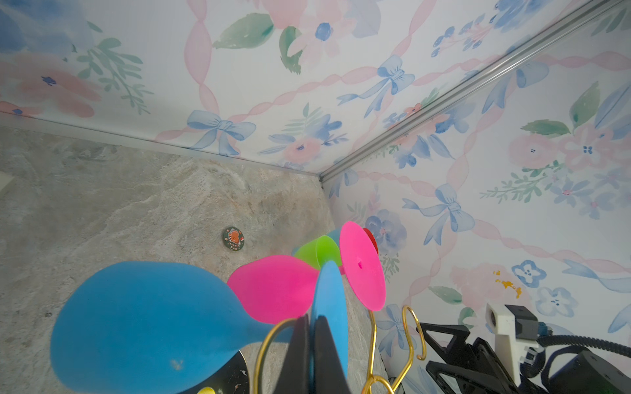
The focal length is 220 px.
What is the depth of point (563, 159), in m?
0.540
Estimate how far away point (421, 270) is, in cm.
71.7
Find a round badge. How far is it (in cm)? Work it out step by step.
Location: (233, 235)
Endpoints: (223, 231), (243, 245)
Size in the image = sqrt((243 - 223)**2 + (245 - 231)**2) = 24 px
Actual size ~ 4.8 cm
Depth = focal length * actual size / size in the image = 220 * 4.8 / 24 = 44.0 cm
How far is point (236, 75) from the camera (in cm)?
37.1
